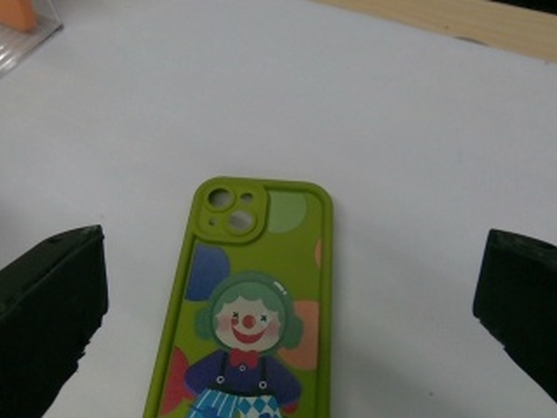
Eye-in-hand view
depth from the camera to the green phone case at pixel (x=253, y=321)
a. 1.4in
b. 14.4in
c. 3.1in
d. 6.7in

d. 6.7in

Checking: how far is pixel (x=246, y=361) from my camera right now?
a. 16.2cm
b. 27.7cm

a. 16.2cm

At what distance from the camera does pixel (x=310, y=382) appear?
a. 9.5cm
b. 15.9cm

b. 15.9cm

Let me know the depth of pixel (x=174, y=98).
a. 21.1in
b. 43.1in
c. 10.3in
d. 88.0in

c. 10.3in

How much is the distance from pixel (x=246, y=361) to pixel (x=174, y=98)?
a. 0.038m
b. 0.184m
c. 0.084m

b. 0.184m

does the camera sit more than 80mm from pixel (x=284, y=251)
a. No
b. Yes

b. Yes

